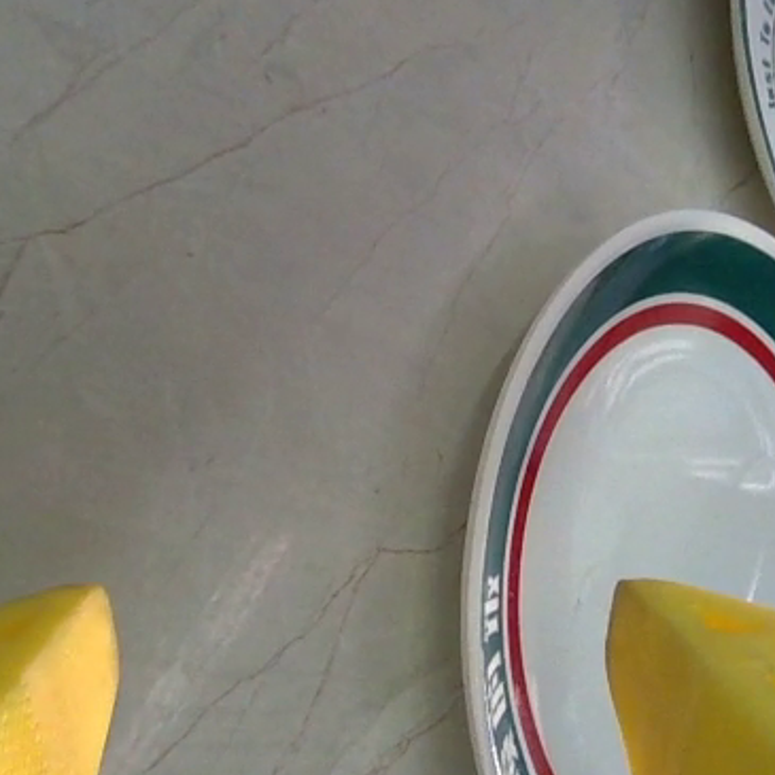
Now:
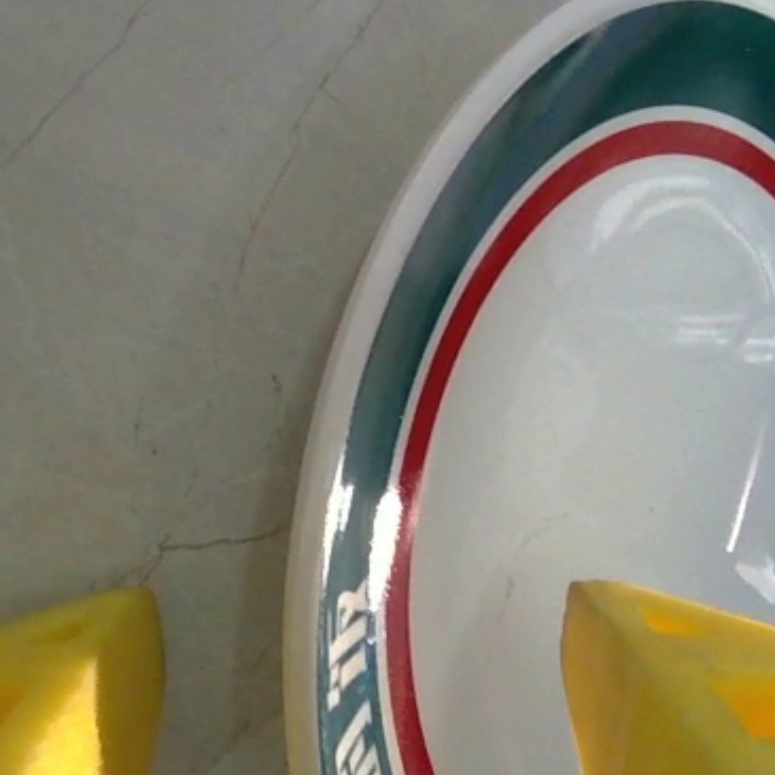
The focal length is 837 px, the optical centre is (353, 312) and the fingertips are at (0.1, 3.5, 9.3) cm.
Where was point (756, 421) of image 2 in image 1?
[747, 510]
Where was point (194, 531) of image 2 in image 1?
[395, 542]
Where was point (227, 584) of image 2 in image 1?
[411, 576]
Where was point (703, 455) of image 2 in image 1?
[708, 532]
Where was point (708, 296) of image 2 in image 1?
[707, 420]
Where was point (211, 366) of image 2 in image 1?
[406, 442]
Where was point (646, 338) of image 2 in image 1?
[668, 447]
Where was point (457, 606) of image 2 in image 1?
[547, 609]
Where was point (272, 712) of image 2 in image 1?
[435, 666]
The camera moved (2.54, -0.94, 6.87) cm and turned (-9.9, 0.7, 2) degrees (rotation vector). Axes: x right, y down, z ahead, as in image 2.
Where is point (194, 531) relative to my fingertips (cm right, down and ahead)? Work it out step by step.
Match in image 1: (395, 542)
Lens distortion: small
Corrected for the turn = (395, 542) rotated by (9.9, -0.7, -2) degrees = (389, 391)
Parallax in x = 389 - 194 = 195 px
Pixels from centre = 389 - 353 = 36 px
Depth = (focal length × move right - pixels from centre × move ahead) / parallax = (837 × 2.54 - 36 × 6.87) / 195 = (2125.98 - 247.32) / 195 = 1878.66 / 195 = 9.6 cm
Right of the camera = (x - centre x) × depth / focal length = (194 - 353) × 9.6 / 837 = -1.8 cm
Down from the camera = (y - centre y) × depth / focal length = (531 - 312) × 9.6 / 837 = 2.5 cm
From the fingertips = (right, down, depth) - fingertips = (-1.8, 2.5, 9.6) - (0.1, 3.5, 9.3) = (-1.9, -1.0, 0.3) cm
If I closed now, would that point be between the fingertips? maybe
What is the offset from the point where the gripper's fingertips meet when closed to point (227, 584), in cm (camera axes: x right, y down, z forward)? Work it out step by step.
Match in image 1: (411, 576)
Lens distortion: small
Corrected for the turn = (411, 576) rotated by (9.9, -0.7, -2) degrees = (405, 422)
Parallax in x = 405 - 227 = 178 px
Pixels from centre = 405 - 353 = 52 px
Depth = (focal length × move right - pixels from centre × move ahead) / parallax = (837 × 2.54 - 52 × 6.87) / 178 = (2125.98 - 357.24) / 178 = 1768.74 / 178 = 9.9 cm
Right of the camera = (x - centre x) × depth / focal length = (227 - 353) × 9.9 / 837 = -1.5 cm
Down from the camera = (y - centre y) × depth / focal length = (584 - 312) × 9.9 / 837 = 3.2 cm
From the fingertips = (right, down, depth) - fingertips = (-1.5, 3.2, 9.9) - (0.1, 3.5, 9.3) = (-1.6, -0.3, 0.6) cm
If I closed now, would that point be between the fingertips? maybe
